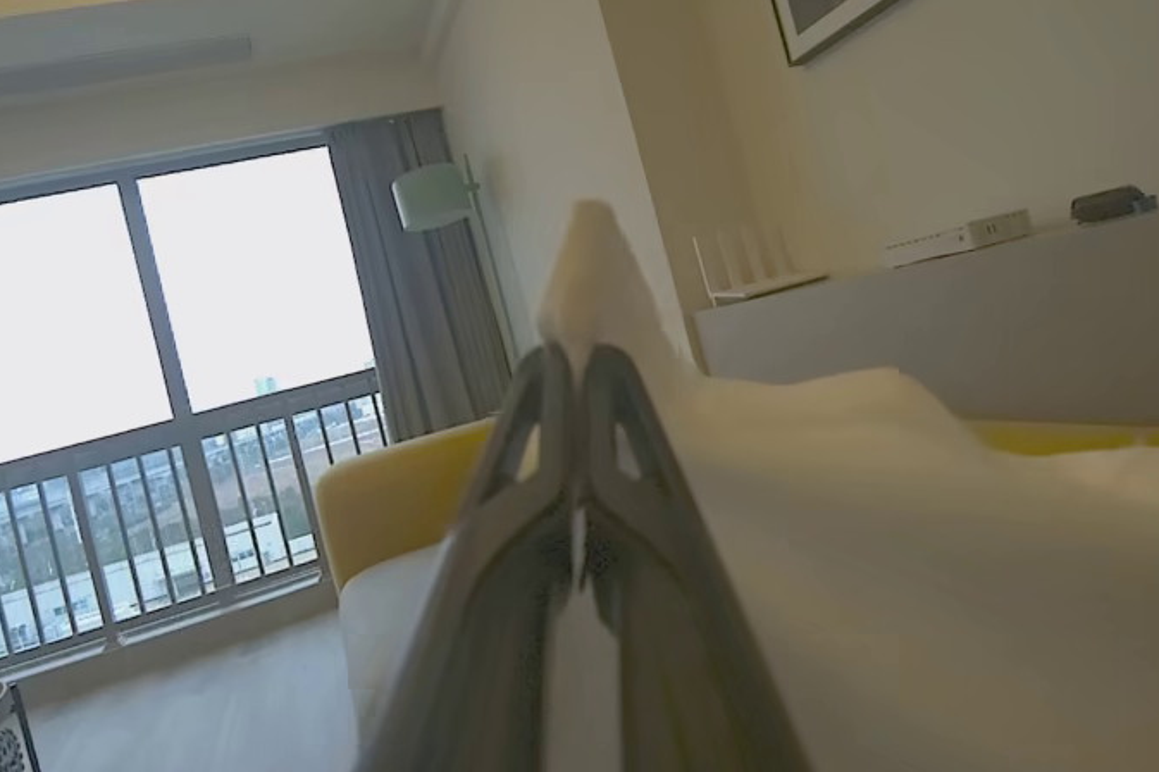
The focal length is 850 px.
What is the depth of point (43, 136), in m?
3.399
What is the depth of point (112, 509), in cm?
354.0
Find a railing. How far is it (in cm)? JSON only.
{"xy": [81, 526], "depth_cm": 349.5}
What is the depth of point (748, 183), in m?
2.093
